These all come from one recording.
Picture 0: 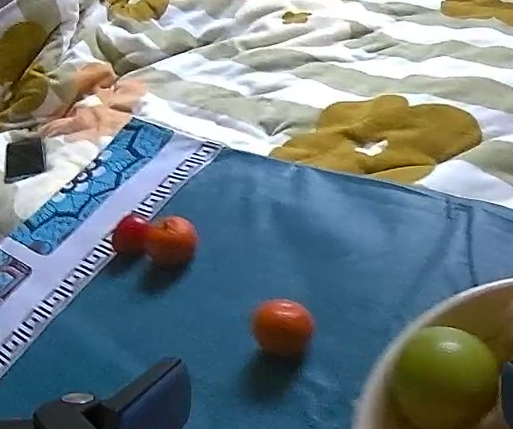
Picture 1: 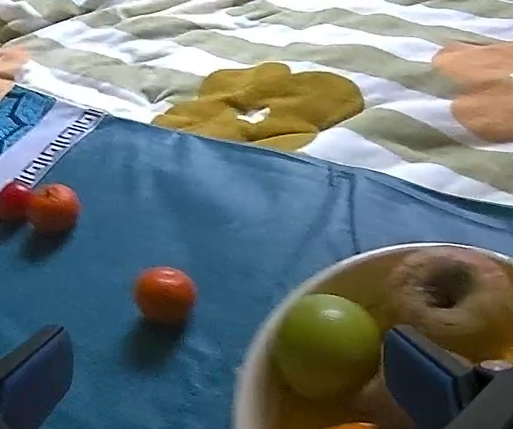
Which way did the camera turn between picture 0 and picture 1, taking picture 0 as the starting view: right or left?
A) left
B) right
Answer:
B)
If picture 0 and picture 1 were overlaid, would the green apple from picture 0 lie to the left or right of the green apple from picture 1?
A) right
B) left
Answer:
A)
